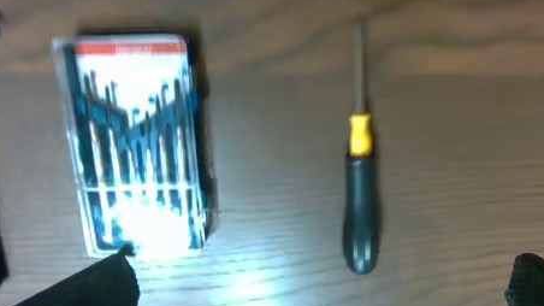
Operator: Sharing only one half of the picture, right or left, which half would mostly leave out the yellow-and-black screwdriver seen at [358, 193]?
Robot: left
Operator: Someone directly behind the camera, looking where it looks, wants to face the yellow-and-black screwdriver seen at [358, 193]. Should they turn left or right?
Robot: right
